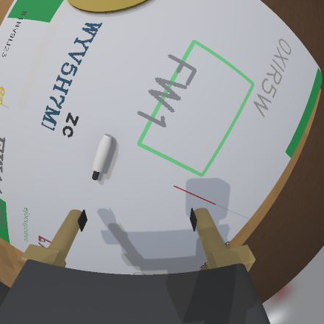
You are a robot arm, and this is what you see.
**Camera distance of the plug at pixel (102,155)?
[a] 0.130 metres
[b] 0.186 metres**
a

**Could you tell me how far apart the spot at (302,59) and the plug at pixel (102,155) really are?
[a] 0.248 metres
[b] 0.115 metres**
a

**Of the spot at (92,224) and the spot at (72,69), which sits deeper in the scene?
[a] the spot at (92,224)
[b] the spot at (72,69)**
a

**Find the distance between the spot at (102,35) and the spot at (72,69).
[a] 0.025 metres
[b] 0.038 metres
[c] 0.010 metres
[d] 0.016 metres**
b

